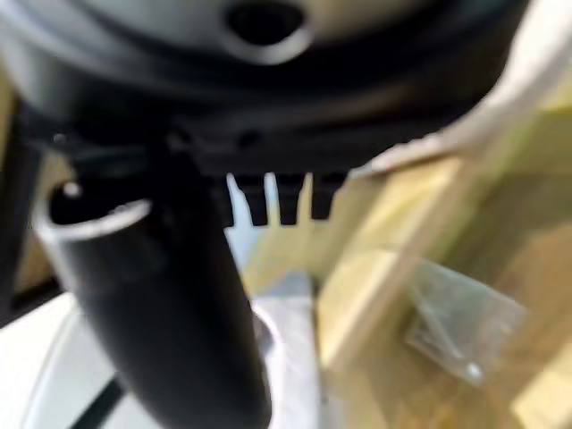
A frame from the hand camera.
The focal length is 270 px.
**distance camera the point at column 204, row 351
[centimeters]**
Around 6.3 cm.

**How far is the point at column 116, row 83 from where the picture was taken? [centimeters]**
About 4.5 cm.

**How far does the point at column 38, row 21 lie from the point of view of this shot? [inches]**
Close to 1.6 in.

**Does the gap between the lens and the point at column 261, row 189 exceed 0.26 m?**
no

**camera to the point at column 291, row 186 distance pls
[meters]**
0.129 m.

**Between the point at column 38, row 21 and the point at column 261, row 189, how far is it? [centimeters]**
It comes to 9.5 cm.

